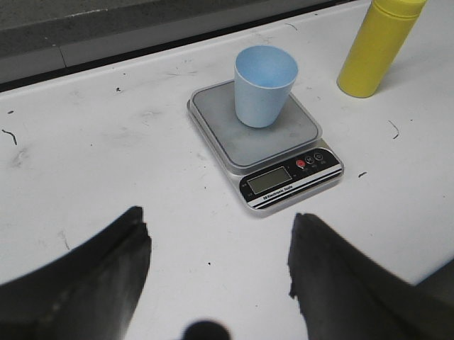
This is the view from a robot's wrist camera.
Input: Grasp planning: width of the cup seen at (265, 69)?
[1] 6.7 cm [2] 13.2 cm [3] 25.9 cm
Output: [1] 6.7 cm
